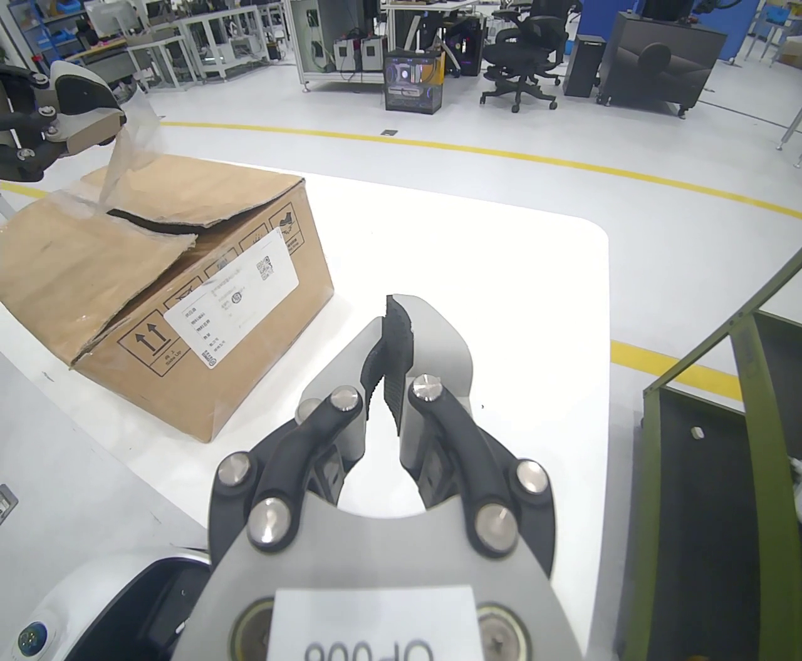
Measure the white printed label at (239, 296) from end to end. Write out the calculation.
Real size ≈ 12.7 cm
Edges: (186, 342), (289, 254)
Apparent size = √((289 - 186)² + (342 - 254)²) = 135 px
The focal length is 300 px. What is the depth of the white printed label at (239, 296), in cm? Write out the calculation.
Depth = focal length · real size / apparent size = 300 · 12.7 / 135 = 28.2 cm
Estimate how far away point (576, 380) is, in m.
0.32
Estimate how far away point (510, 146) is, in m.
2.07
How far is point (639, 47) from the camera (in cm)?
218.4
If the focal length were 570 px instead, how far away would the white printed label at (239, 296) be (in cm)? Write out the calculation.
Depth = focal length · real size / apparent size = 570 · 12.7 / 135 = 53.6 cm
